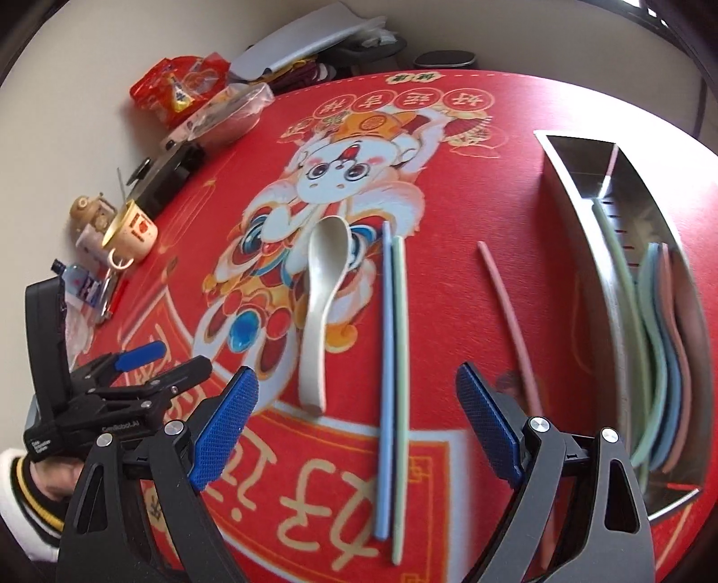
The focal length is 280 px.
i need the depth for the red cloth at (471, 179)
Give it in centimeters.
The red cloth at (471, 179) lies at roughly 21.2cm from the camera.
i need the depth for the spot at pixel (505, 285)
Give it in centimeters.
The spot at pixel (505, 285) lies at roughly 16.3cm from the camera.
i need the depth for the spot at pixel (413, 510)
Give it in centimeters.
The spot at pixel (413, 510) lies at roughly 12.2cm from the camera.
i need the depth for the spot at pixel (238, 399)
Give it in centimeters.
The spot at pixel (238, 399) lies at roughly 9.6cm from the camera.
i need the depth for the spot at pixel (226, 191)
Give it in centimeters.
The spot at pixel (226, 191) lies at roughly 35.9cm from the camera.
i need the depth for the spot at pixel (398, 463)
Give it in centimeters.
The spot at pixel (398, 463) lies at roughly 13.5cm from the camera.
